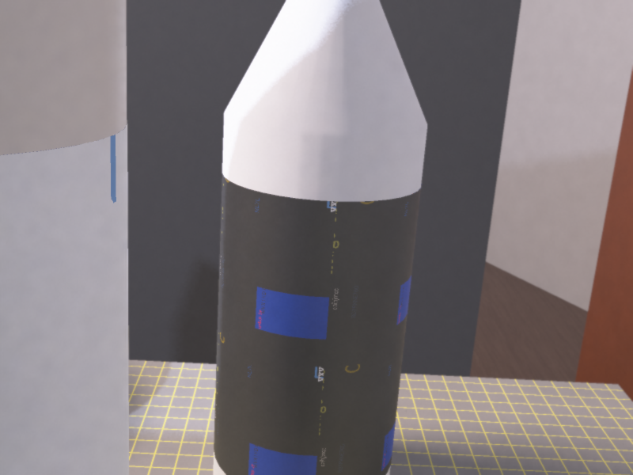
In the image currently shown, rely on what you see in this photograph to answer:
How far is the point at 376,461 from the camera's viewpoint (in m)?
0.27

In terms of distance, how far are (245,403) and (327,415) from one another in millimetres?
28

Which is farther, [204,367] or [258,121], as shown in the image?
[204,367]

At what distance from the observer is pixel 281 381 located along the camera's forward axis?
0.25 m

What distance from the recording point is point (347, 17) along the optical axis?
229mm

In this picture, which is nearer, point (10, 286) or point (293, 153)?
point (10, 286)

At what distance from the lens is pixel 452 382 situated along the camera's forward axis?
382 millimetres

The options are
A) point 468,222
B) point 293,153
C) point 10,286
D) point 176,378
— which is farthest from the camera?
point 468,222

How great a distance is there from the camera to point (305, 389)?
24.6 centimetres

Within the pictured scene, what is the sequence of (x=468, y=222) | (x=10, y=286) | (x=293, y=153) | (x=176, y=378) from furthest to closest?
(x=468, y=222)
(x=176, y=378)
(x=293, y=153)
(x=10, y=286)

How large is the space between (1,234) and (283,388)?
142mm

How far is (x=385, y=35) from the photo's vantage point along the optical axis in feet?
0.78

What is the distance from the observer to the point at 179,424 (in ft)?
1.08

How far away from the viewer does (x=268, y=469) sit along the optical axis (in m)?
0.26

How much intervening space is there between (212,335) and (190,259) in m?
0.08

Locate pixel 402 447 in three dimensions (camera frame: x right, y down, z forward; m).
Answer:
(0.036, 0.088, 0.322)

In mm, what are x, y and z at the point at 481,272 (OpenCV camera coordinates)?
(152, 32, 712)

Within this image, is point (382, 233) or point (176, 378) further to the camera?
point (176, 378)

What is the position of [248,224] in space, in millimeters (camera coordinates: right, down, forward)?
(-21, -4, 239)

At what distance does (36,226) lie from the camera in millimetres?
124

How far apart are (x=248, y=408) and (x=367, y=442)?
0.137ft

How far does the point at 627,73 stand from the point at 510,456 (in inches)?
104.54

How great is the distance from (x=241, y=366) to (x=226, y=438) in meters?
0.03
